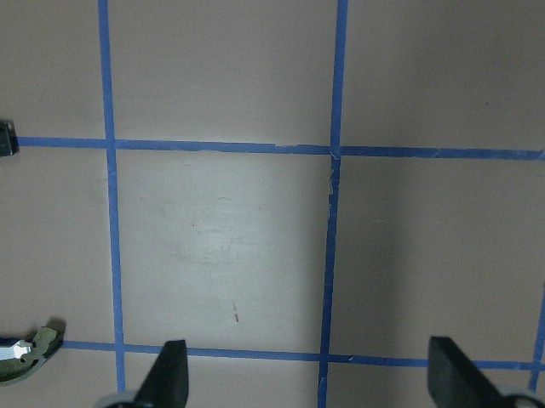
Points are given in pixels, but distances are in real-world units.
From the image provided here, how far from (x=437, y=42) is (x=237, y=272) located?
1.039 ft

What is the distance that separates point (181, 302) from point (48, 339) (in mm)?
156

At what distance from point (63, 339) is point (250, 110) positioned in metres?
0.350

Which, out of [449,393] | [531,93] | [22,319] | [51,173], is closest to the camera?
[449,393]

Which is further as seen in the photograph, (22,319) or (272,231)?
(22,319)

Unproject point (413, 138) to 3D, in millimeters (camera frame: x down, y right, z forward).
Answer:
(-70, 143, 408)

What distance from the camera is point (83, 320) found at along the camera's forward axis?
46.4cm

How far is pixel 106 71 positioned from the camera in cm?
41.0

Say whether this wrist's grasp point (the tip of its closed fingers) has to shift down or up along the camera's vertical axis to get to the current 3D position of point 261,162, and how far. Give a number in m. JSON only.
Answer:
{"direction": "up", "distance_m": 0.103}

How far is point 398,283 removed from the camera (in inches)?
17.27

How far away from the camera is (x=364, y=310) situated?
1.466 ft

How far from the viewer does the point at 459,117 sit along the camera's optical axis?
1.320 ft

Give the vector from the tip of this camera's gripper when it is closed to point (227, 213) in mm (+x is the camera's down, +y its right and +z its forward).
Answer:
(-48, -64, 272)

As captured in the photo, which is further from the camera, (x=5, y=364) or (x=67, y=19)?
(x=5, y=364)

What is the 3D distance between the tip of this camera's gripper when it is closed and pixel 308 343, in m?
0.315

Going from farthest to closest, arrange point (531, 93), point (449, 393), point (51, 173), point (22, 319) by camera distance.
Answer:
point (22, 319) > point (51, 173) > point (531, 93) > point (449, 393)

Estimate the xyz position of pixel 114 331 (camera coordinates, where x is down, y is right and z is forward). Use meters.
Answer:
(0.148, -0.189, 0.465)

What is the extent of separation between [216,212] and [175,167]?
6.6 cm

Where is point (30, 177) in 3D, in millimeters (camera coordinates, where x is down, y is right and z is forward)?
(-31, -270, 435)

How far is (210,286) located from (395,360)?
23.0 centimetres

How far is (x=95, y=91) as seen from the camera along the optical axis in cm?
41.4

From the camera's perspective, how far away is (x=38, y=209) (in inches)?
17.36

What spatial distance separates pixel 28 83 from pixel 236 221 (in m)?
0.263

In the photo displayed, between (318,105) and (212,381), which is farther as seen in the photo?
(212,381)

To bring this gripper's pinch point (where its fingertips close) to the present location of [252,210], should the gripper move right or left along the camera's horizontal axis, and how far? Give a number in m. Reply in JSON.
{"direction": "left", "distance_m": 0.037}

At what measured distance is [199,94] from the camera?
41.0 centimetres

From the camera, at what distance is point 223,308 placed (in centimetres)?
45.4
